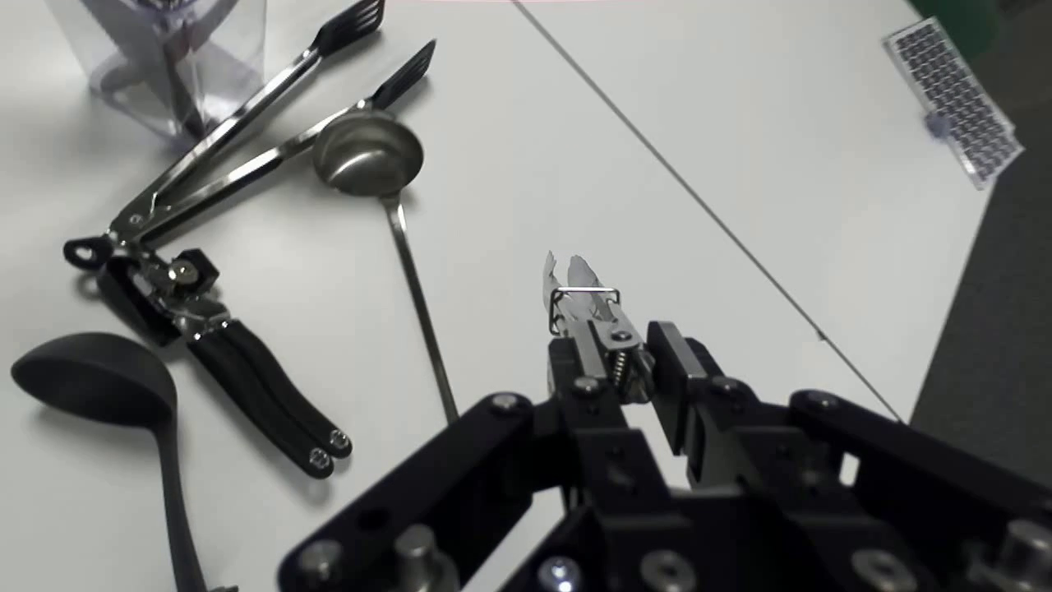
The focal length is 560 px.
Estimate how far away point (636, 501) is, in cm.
8.7
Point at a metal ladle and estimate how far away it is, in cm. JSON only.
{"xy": [370, 156], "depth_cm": 46.9}
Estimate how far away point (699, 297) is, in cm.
61.3
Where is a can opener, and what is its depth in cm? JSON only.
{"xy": [256, 386], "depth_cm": 38.6}
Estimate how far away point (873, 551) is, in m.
0.074
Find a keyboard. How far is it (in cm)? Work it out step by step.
Position in the image: (953, 99)
Edge pixels: (899, 30), (1002, 171)
Span in pixels = sqrt((1002 - 899)^2 + (171 - 30)^2) = 175 px
Real span: about 29.7 cm
Depth = focal length * real span / span in pixels = 560 * 29.7 / 175 = 95.0 cm
